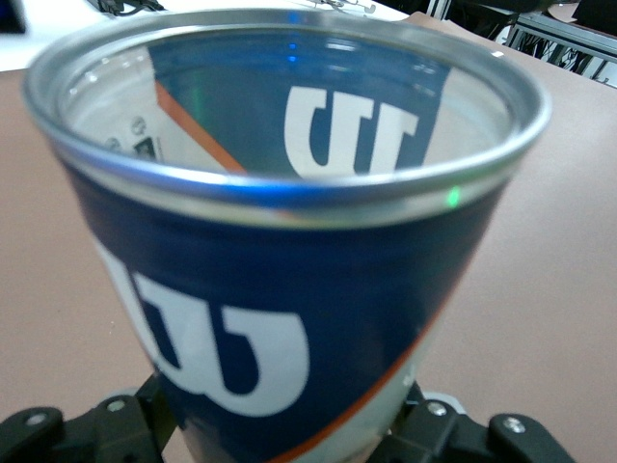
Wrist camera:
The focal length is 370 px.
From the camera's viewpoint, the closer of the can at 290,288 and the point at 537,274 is the can at 290,288.
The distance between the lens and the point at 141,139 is 0.115 m.
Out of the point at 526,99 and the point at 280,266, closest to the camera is the point at 280,266.
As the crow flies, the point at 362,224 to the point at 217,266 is 0.026 m.
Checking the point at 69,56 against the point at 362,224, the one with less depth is the point at 362,224.
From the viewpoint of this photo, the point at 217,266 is 0.065 m away.
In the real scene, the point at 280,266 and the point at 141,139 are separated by 0.077 m, point to point.
